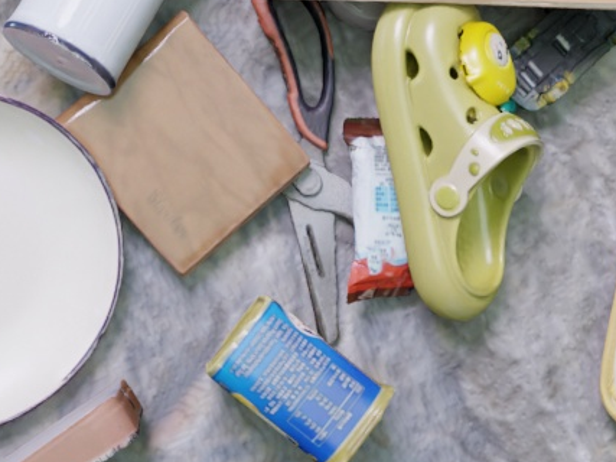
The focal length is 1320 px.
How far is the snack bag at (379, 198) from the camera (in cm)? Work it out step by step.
Edges: (376, 119), (380, 297)
Physical size ~ 10.0 cm
Size in the image = sqrt((380 - 376)**2 + (297 - 119)**2) = 178 px
Depth = focal length * physical size / size in the image = 1320 * 10.0 / 178 = 74.2 cm
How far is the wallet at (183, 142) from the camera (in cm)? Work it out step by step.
Edges: (128, 63), (256, 213)
Physical size ~ 11.0 cm
Size in the image = sqrt((256 - 128)**2 + (213 - 63)**2) = 197 px
Depth = focal length * physical size / size in the image = 1320 * 11.0 / 197 = 73.7 cm
